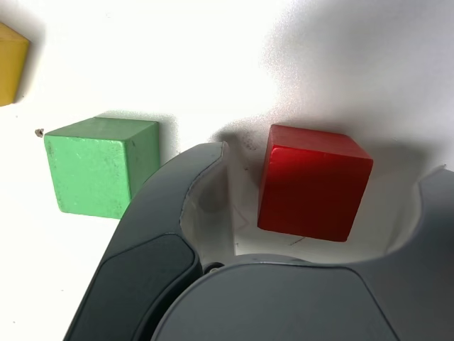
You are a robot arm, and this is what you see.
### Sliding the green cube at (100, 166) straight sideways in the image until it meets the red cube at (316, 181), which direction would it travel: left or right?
right

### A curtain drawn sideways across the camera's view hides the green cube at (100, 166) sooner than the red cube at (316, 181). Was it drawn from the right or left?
left

